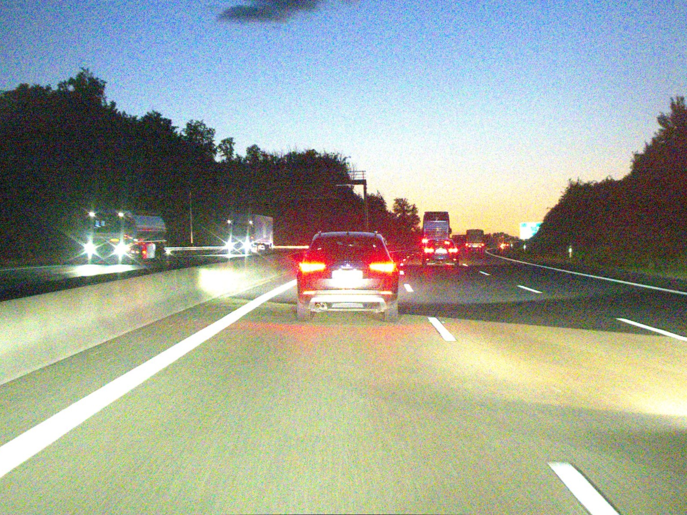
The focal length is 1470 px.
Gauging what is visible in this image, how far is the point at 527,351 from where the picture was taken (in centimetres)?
1975

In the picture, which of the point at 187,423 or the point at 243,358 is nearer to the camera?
the point at 187,423

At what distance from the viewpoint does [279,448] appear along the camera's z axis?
10.6 metres

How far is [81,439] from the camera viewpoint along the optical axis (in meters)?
10.9

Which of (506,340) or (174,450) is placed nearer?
(174,450)

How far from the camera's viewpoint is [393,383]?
1548 cm

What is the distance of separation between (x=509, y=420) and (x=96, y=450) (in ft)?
12.2

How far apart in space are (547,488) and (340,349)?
10820mm

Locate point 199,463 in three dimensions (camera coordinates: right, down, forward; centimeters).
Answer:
(-96, 137, 981)

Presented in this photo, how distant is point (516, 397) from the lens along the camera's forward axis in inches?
556

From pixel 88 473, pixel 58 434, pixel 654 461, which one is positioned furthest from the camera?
pixel 58 434

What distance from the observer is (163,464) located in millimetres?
9926

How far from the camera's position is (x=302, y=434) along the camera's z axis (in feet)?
37.1

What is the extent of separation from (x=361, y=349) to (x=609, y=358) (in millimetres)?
3381

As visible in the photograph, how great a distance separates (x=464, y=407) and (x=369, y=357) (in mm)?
5273

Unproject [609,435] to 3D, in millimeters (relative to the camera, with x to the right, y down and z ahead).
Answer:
(2075, 1381, 11499)

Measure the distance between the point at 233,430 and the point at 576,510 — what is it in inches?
153

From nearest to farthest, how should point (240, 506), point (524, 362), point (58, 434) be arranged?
point (240, 506), point (58, 434), point (524, 362)

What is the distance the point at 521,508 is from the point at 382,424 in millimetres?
3746

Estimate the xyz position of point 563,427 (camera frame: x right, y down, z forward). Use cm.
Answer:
(179, 138, 1200)

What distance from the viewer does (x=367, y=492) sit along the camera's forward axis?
8908mm

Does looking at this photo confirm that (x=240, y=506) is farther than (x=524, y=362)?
No

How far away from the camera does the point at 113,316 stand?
69.2ft
